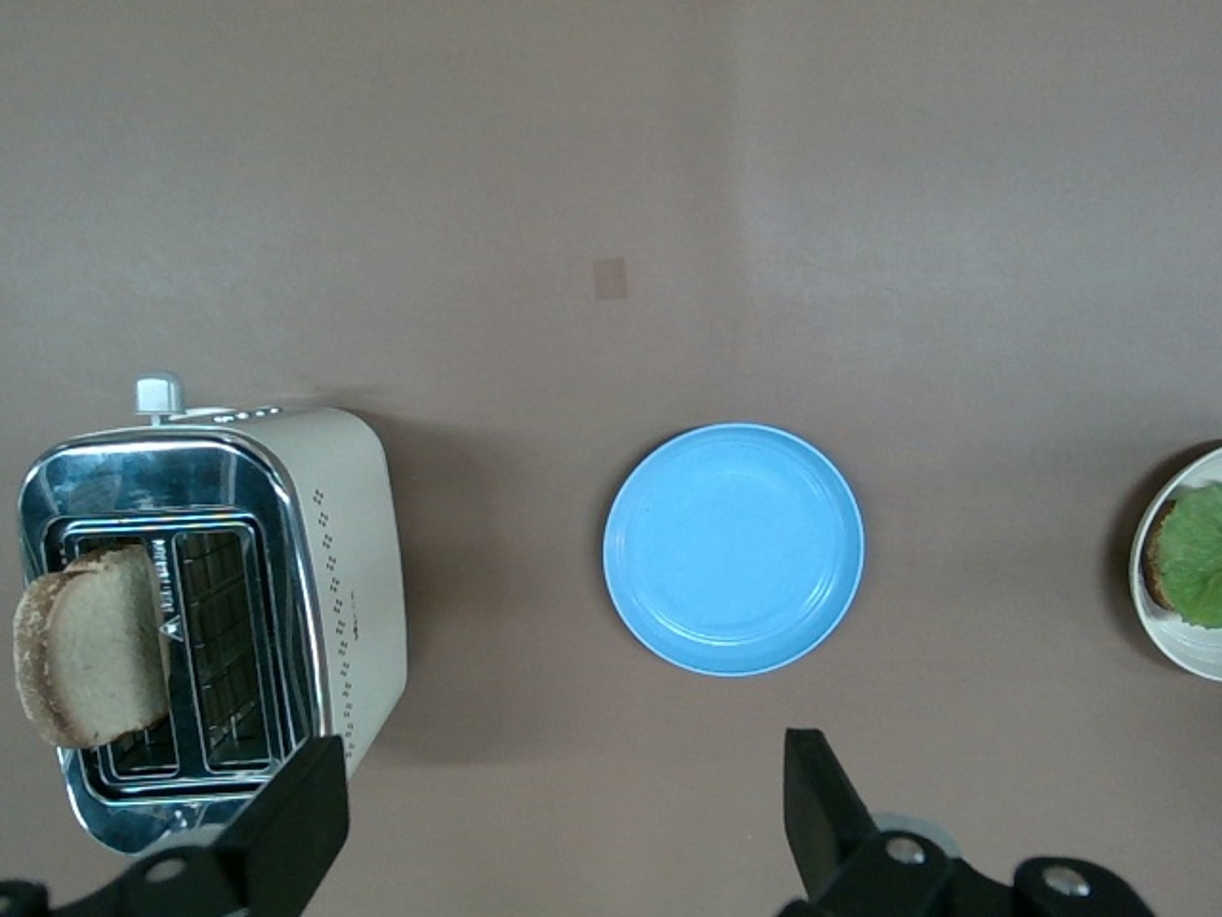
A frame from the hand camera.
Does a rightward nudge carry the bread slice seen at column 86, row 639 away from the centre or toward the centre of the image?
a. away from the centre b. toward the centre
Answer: b
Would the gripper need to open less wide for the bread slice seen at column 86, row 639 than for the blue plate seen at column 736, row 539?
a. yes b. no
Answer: a
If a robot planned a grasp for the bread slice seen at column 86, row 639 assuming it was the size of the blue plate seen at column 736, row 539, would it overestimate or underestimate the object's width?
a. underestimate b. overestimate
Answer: b
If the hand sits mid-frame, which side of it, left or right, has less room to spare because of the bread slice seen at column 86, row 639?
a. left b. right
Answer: a
